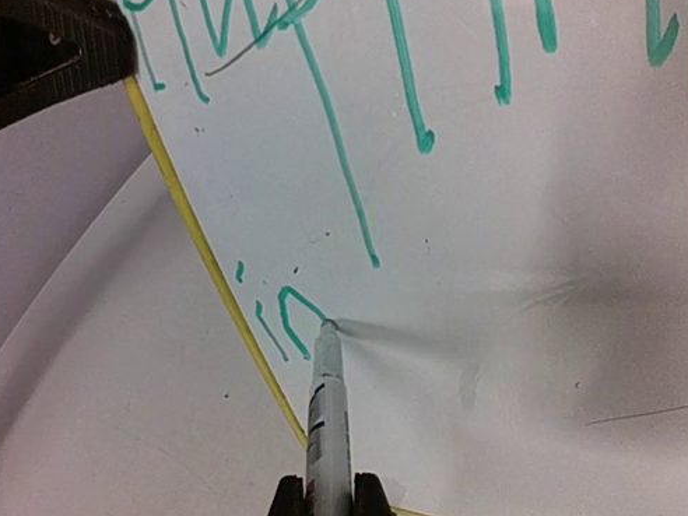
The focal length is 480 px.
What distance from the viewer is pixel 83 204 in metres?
0.56

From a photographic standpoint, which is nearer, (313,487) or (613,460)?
(313,487)

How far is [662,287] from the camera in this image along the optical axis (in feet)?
0.33

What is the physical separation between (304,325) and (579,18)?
0.12m

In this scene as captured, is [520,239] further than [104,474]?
No

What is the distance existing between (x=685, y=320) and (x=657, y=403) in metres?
0.04

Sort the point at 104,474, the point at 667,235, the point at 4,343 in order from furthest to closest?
the point at 4,343
the point at 104,474
the point at 667,235

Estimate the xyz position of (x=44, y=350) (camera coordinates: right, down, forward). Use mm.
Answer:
(-330, 103, 455)

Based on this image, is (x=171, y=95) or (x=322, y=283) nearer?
(x=171, y=95)

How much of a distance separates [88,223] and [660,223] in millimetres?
633

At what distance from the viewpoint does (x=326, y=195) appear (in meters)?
0.12

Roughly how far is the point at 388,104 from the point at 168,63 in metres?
0.06

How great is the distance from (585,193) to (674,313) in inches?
1.66

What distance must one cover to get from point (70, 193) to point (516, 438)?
58.1 centimetres

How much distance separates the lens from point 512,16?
0.08 metres

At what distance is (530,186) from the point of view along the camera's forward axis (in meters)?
0.10

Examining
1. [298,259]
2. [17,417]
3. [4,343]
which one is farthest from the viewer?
[4,343]

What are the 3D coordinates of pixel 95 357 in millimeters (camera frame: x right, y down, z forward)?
(-239, 97, 418)

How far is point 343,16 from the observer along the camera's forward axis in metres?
0.09

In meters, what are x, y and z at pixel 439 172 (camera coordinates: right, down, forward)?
(0.022, -0.019, 0.107)

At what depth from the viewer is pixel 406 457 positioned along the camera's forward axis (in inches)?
7.76

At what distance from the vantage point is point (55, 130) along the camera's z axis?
503mm

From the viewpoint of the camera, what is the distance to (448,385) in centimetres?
15.3
